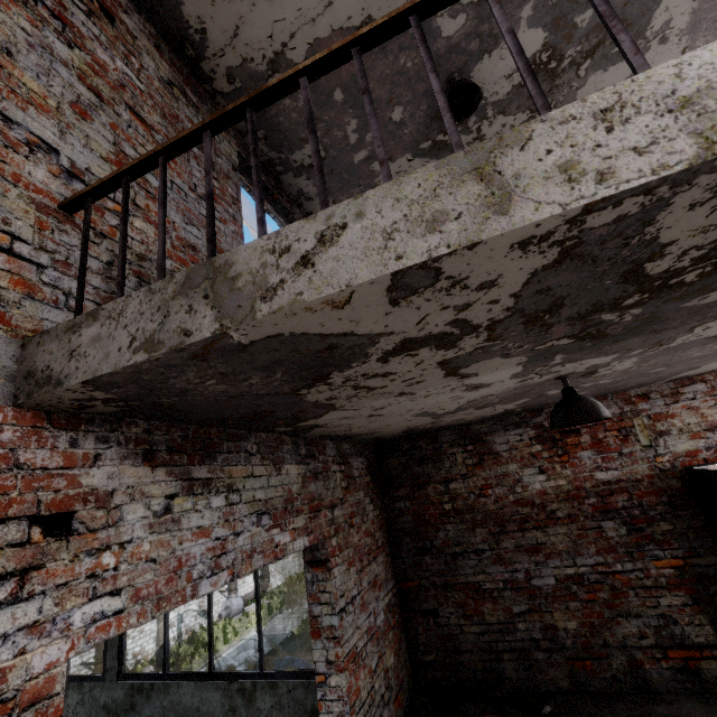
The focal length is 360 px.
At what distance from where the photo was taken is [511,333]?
1.69m

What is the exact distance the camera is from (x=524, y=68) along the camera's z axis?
3.71 feet

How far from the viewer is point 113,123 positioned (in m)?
2.43

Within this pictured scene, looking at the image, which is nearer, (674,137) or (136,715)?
(674,137)

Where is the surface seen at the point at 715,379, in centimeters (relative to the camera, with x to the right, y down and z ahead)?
(438, 25, 440)

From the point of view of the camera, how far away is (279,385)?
1862 mm

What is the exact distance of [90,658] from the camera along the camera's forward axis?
17781 millimetres

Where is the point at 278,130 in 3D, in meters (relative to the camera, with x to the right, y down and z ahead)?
(-0.95, -2.70, 4.24)

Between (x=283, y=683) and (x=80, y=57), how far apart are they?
5782 millimetres

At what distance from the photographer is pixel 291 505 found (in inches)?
125

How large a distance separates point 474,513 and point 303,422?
10.8 ft

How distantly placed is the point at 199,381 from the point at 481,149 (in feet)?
4.54

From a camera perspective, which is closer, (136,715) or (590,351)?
(590,351)

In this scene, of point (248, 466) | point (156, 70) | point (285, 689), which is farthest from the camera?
point (285, 689)

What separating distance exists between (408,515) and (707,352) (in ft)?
12.9

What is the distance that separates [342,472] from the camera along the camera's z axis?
4355 millimetres

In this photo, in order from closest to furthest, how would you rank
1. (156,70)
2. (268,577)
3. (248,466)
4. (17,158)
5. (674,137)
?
1. (674,137)
2. (17,158)
3. (248,466)
4. (156,70)
5. (268,577)

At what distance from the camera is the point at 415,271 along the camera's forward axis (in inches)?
40.4

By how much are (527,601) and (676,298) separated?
4.46 metres

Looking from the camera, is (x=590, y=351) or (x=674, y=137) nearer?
(x=674, y=137)

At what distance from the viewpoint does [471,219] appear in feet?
3.16

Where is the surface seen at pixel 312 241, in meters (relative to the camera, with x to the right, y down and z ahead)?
(-0.15, -0.37, 1.14)

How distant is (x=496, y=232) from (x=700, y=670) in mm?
5722
